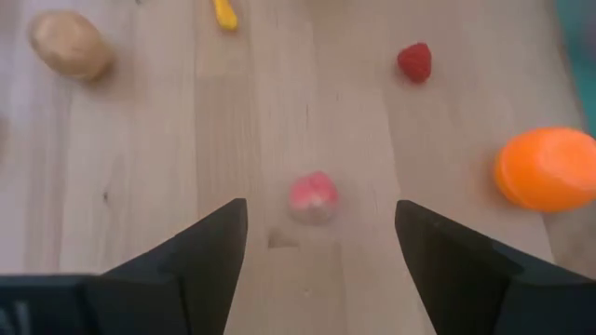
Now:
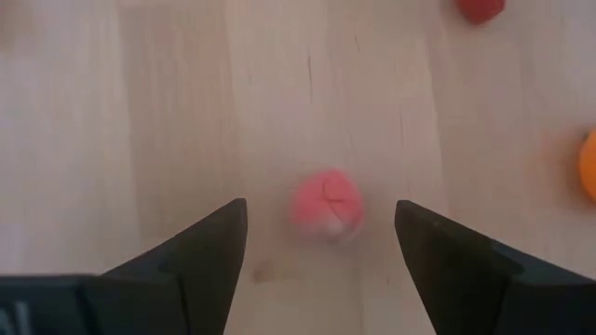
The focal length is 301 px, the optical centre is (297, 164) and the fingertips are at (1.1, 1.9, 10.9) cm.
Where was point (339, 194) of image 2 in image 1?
[323, 187]
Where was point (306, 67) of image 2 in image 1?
[305, 111]
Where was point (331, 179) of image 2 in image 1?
[318, 177]
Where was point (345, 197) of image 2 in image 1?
[326, 189]
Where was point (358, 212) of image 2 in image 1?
[335, 199]
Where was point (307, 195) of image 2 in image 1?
[302, 188]
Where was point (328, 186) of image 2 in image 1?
[315, 182]
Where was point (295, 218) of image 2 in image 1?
[295, 203]
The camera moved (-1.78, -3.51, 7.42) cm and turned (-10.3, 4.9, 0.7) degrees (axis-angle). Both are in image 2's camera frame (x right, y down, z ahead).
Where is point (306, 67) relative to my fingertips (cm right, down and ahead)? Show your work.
Match in image 1: (305, 111)
Lens distortion: small
Corrected for the turn = (305, 111) rotated by (10.3, -4.9, -0.7) degrees = (278, 53)
Parallax in x = 278 - 306 = -28 px
Pixels from centre = 278 - 297 = -19 px
Depth = (focal length * move right - pixels from centre * move ahead) / parallax = (301 * (-1.78) - (-19) * 7.42) / (-28) = (-535.78 - (-140.98)) / (-28) = -394.8 / (-28) = 14.1 cm
Right of the camera = (x - centre x) * depth / focal length = (306 - 297) * 14.1 / 301 = 0.4 cm
Down from the camera = (y - centre y) * depth / focal length = (67 - 164) * 14.1 / 301 = -4.5 cm
From the fingertips = (right, down, depth) - fingertips = (0.4, -4.5, 14.1) - (1.1, 1.9, 10.9) = (-0.7, -6.4, 3.2) cm
Between the fingers? no
